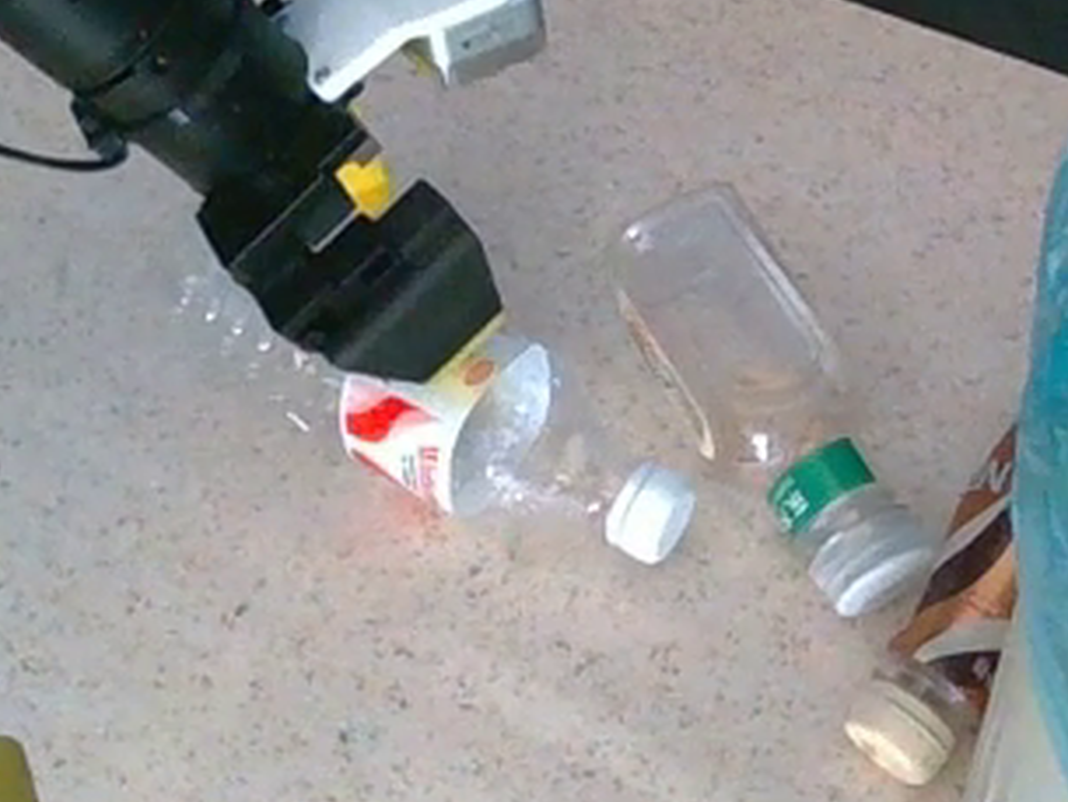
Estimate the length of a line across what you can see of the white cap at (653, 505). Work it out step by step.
Physical span ≈ 3.5 cm
Edges: (629, 555), (671, 470)
Apparent span = √((671 - 629)² + (555 - 470)²) = 95 px
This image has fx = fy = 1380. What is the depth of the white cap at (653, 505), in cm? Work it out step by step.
Distance = focal length · physical span / apparent span = 1380 · 3.5 / 95 = 50.8 cm
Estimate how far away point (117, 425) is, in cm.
54.8
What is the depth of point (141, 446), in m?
0.542
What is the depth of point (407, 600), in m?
0.494
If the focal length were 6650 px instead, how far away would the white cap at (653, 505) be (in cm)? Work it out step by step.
Distance = focal length · physical span / apparent span = 6650 · 3.5 / 95 = 245.0 cm
